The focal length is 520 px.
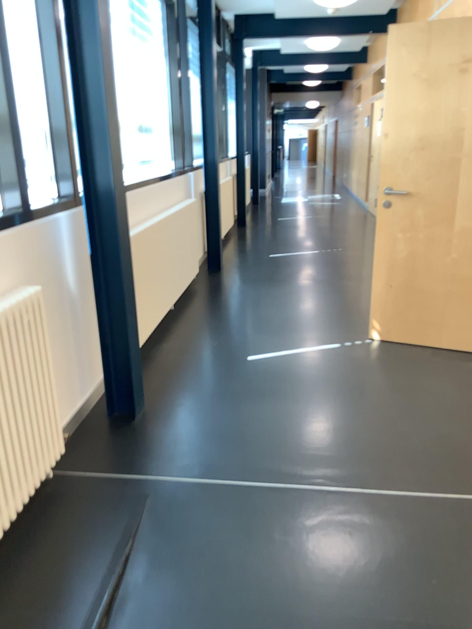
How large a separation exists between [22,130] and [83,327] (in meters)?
0.95

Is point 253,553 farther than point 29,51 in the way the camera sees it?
No

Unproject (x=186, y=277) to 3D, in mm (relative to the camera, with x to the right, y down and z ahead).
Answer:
(-445, -277, 4773)

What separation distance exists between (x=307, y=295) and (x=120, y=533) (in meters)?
3.13

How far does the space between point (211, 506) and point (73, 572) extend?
0.56 m

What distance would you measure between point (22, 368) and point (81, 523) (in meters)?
0.64

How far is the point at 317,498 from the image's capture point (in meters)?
2.08

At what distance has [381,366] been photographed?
3.28 meters

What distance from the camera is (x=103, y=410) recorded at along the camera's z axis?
2.78m

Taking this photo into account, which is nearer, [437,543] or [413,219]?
[437,543]

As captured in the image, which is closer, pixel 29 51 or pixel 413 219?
pixel 29 51

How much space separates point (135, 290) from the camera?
3260 mm

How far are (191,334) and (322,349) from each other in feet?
3.26

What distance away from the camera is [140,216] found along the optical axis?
3562mm

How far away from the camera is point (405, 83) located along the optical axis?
313 cm

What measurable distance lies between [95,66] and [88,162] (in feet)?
1.32

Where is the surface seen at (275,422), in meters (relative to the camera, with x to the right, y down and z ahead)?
(0.21, 0.59, 2.67)

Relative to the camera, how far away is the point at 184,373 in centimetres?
329

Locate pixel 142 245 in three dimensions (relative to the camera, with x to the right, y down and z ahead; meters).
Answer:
(-0.62, -0.42, 3.49)

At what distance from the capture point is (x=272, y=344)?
3.69m

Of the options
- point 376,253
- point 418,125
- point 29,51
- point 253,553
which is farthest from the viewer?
point 376,253

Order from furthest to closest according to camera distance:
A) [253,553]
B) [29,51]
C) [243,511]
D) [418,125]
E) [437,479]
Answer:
[418,125] > [29,51] > [437,479] > [243,511] > [253,553]

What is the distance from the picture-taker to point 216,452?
7.94 feet
